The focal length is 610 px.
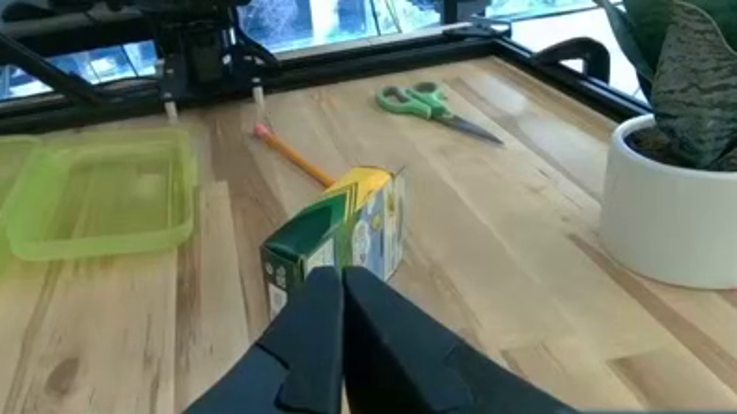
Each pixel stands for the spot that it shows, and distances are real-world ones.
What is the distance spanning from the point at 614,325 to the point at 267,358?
1.055 ft

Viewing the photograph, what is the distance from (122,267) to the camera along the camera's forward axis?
424 millimetres

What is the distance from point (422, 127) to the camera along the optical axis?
0.608 metres

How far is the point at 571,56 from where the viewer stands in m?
0.701

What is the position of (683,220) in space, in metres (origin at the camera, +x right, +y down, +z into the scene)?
(0.173, 0.007, 0.358)

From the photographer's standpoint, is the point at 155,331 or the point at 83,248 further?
the point at 83,248

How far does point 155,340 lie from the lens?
0.355 m

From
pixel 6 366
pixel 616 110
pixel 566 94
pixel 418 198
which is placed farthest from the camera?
pixel 566 94

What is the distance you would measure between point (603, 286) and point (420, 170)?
19.1 cm

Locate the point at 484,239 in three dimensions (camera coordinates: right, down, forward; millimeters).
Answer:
(78, 22, 432)

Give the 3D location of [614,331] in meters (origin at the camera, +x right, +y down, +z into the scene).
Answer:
(0.132, 0.067, 0.349)

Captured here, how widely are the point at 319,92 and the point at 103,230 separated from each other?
0.341 m

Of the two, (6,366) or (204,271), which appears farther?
(204,271)

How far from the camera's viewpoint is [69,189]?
54.2 cm

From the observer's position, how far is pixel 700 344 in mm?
338

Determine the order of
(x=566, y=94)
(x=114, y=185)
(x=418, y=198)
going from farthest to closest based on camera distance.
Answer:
1. (x=566, y=94)
2. (x=114, y=185)
3. (x=418, y=198)

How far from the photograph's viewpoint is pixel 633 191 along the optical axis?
37.5 cm

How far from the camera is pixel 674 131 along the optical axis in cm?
35.8

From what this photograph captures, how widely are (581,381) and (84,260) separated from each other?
34.2 centimetres

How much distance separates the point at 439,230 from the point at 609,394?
0.166 m

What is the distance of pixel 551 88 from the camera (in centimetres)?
67.8

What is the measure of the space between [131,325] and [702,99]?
347 millimetres

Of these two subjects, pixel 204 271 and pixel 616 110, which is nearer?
pixel 204 271
